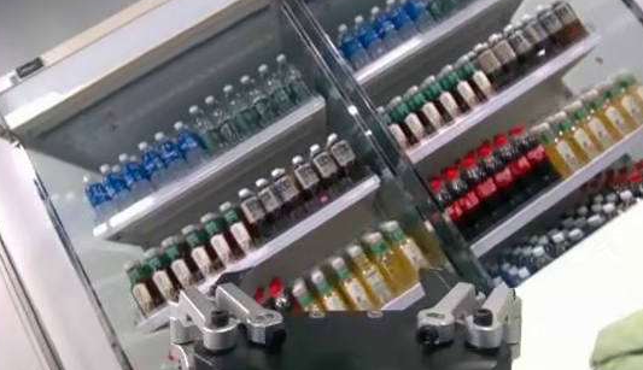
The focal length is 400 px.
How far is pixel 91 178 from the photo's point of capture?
58.90 inches

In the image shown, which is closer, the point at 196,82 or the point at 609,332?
the point at 609,332

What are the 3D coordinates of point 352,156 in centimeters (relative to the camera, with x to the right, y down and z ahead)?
(10.6, -10.0, 137.0)

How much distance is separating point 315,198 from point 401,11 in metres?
0.79

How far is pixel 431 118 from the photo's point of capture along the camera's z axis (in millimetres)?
1385

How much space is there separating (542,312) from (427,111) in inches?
39.79

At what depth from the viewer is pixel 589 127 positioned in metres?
1.35

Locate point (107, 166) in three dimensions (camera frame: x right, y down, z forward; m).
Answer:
(-0.828, -0.070, 1.517)

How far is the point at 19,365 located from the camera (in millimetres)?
1744

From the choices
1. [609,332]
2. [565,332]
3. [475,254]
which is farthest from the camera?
[475,254]

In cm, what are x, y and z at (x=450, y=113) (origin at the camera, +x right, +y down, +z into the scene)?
(45.0, -24.9, 139.4)

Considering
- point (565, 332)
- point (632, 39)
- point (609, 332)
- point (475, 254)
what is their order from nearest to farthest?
point (609, 332), point (565, 332), point (475, 254), point (632, 39)

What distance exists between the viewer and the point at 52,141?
137.9cm

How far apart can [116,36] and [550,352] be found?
1.46 m

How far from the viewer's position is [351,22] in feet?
5.34

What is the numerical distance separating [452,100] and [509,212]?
0.42 meters

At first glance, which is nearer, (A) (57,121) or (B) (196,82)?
(A) (57,121)

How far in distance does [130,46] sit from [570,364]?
1.42 meters

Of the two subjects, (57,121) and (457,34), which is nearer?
(57,121)

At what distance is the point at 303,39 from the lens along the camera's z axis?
4.266 ft

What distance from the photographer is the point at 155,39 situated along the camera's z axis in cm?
130.6

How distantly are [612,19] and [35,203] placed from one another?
8.458 ft

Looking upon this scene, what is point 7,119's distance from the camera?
1.25 m
